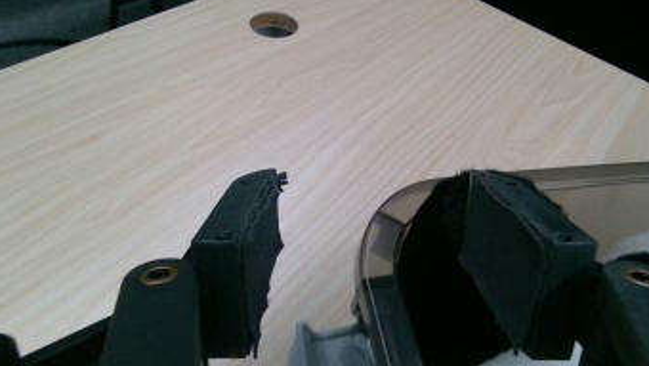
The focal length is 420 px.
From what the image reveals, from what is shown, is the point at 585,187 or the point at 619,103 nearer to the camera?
the point at 585,187

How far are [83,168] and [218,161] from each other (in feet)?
0.299

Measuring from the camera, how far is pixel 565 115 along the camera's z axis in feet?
1.285

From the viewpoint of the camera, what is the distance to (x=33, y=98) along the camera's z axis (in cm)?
32.9

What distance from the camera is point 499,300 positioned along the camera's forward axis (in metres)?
0.085

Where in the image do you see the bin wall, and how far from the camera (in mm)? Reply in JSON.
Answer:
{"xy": [552, 176], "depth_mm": 147}

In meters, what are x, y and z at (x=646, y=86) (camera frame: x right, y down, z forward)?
(0.355, -0.106, 0.442)

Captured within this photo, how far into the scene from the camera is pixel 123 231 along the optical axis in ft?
0.864

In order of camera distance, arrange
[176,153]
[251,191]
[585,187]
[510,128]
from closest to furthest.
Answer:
[251,191] → [585,187] → [176,153] → [510,128]

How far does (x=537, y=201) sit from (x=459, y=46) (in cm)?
40.8

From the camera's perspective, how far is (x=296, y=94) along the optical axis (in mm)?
366

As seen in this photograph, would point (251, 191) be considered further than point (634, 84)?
No

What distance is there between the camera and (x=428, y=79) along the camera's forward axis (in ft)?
1.319

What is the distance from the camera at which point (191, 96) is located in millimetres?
350

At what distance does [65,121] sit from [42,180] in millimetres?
58

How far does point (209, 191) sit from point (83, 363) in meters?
0.228

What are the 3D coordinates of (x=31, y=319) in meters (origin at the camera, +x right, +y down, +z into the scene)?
(-0.157, 0.073, 0.225)

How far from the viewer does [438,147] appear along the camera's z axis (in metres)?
0.343
